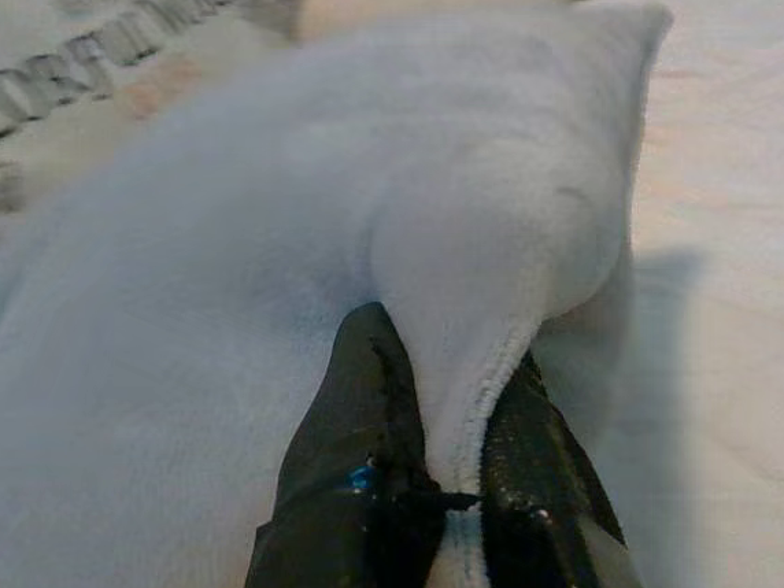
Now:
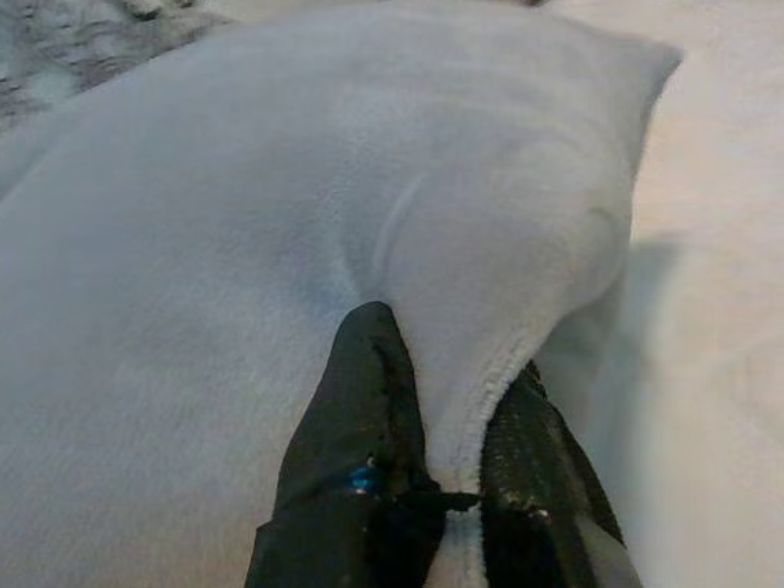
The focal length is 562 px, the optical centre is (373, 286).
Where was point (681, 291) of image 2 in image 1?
hidden
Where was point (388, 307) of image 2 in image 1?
moved
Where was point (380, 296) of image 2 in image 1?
moved
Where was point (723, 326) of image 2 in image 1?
hidden
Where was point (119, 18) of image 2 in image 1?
out of view
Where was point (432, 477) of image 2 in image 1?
on the gripper
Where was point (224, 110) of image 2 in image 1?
out of view
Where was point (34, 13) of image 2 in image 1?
out of view
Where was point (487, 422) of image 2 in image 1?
on the gripper
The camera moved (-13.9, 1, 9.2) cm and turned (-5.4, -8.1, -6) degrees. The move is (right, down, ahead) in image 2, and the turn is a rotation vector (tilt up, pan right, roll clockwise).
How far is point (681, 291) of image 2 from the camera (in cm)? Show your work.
Same point in image 1: hidden, so can't triangulate
Depth ≈ 36.5 cm
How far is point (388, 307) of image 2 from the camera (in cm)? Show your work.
Same point in image 1: it moved, so can't triangulate
Depth ≈ 8.4 cm
